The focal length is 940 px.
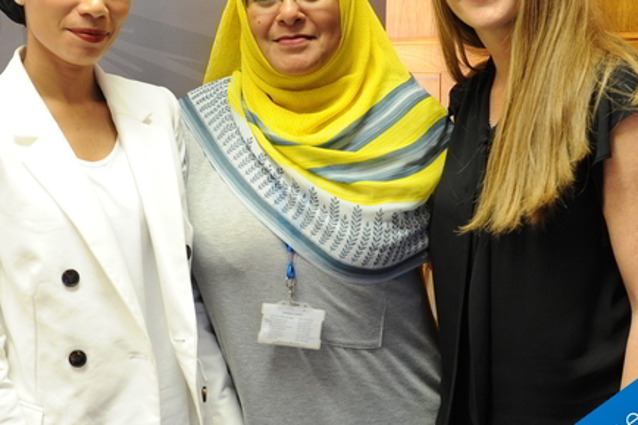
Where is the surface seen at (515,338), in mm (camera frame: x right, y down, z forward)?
(345, 223, 1652)

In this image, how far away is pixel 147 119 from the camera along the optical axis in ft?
5.60

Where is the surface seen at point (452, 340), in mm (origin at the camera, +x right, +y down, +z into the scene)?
(252, 242, 1776)

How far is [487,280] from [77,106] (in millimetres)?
790

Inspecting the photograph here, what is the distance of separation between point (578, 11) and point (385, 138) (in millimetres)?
460

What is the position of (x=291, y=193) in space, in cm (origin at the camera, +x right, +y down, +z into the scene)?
(-5, -4, 184)

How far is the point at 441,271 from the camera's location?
1791 millimetres

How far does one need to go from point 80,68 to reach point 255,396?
71 centimetres

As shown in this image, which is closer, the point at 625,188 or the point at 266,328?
the point at 625,188

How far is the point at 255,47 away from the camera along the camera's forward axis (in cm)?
193

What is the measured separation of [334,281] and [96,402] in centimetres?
52

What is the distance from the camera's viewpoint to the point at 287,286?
1.82m

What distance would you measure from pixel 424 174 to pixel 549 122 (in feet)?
1.19

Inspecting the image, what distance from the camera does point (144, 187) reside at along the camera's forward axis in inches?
63.2

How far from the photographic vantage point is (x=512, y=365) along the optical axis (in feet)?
5.47

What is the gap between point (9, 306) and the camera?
4.92 feet

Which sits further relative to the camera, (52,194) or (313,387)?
(313,387)

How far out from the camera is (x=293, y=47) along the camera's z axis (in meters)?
1.86

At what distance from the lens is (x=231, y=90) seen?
1.99 m

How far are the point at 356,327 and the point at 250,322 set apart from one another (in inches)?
8.2

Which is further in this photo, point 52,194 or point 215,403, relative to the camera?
point 215,403
